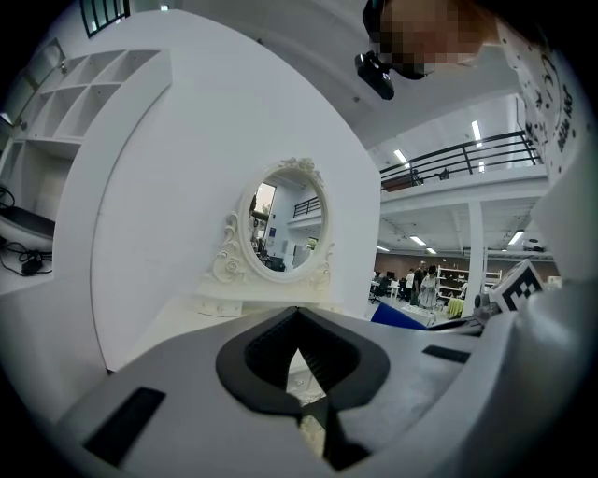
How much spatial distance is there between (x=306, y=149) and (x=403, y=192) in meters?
3.149

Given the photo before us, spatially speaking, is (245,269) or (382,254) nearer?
(245,269)

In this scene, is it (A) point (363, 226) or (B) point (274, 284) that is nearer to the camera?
(B) point (274, 284)

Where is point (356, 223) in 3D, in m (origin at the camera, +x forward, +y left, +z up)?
(1.016, -0.448, 0.126)

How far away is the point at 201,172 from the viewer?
544mm

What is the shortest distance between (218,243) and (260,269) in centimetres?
22.7

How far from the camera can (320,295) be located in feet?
2.627

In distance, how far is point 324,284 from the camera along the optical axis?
830 mm

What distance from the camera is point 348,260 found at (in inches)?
37.62

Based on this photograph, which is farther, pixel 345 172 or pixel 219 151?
pixel 345 172

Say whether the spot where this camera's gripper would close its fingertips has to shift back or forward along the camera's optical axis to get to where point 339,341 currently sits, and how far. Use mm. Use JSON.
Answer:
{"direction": "back", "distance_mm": 51}

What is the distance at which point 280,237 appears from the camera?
29.09 inches

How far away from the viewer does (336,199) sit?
904 millimetres

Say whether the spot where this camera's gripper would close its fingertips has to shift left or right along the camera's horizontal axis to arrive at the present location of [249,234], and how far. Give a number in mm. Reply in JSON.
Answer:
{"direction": "left", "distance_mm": 229}

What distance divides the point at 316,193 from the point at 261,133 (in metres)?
0.474

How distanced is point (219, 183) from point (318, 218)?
0.578 metres

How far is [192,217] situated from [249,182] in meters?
0.311

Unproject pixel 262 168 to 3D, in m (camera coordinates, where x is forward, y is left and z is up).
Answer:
(0.669, 0.179, 0.369)

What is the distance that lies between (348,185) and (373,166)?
56.7 centimetres

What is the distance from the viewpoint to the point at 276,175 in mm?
708

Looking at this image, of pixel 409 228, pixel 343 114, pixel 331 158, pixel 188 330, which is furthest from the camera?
pixel 409 228

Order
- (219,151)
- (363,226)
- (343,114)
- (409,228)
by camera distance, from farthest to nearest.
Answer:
(409,228)
(343,114)
(363,226)
(219,151)

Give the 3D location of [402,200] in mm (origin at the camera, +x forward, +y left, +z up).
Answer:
(2805, -2462, 939)

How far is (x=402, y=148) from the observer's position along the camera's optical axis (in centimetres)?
372.3

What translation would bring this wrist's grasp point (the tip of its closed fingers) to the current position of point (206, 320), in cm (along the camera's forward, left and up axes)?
(30.7, 33.0, -23.6)

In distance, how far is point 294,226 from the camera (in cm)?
78.4

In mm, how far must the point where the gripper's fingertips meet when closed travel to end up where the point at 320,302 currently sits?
650
